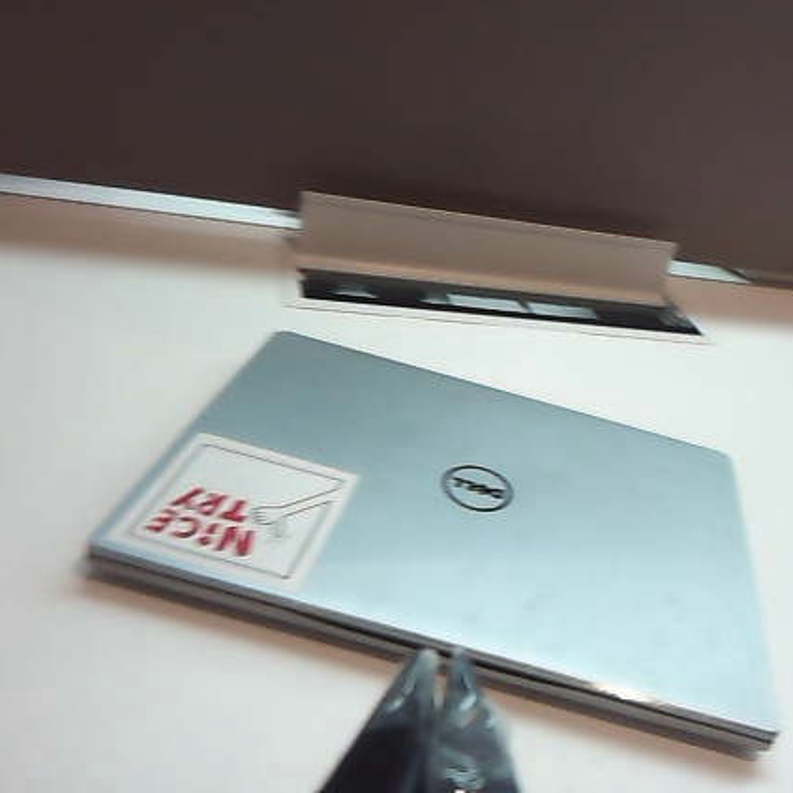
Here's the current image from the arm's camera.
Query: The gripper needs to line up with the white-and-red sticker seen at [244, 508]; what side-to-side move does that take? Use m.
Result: That's 0.132 meters to the left.
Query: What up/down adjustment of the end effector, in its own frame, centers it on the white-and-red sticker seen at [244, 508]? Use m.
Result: It's 0.199 meters down.
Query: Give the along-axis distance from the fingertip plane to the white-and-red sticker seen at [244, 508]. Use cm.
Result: Roughly 26.7 centimeters.
